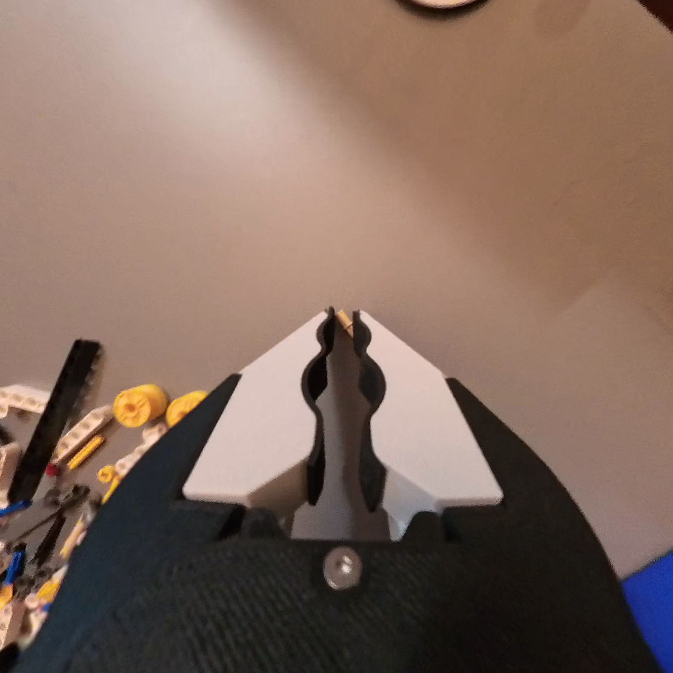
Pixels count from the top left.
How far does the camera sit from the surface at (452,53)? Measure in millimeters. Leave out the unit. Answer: 145
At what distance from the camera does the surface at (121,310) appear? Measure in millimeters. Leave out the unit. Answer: 170
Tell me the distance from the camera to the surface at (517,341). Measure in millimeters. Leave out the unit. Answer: 150
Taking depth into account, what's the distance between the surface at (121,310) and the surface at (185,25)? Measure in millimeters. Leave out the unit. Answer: 137
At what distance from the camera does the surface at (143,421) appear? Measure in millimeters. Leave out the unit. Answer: 157
